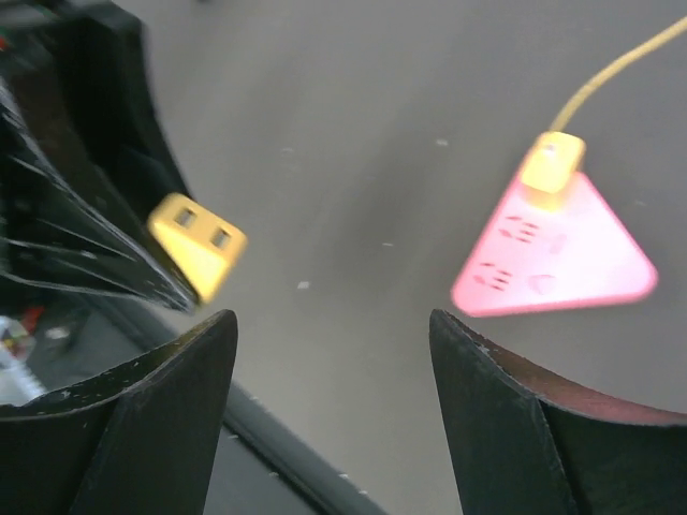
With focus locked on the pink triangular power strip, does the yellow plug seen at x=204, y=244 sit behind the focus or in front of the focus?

In front of the focus.

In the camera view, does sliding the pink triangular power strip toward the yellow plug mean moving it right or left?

Left.

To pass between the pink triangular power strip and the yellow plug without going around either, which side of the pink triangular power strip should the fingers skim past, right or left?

Left.

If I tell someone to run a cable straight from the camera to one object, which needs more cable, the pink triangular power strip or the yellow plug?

The pink triangular power strip.

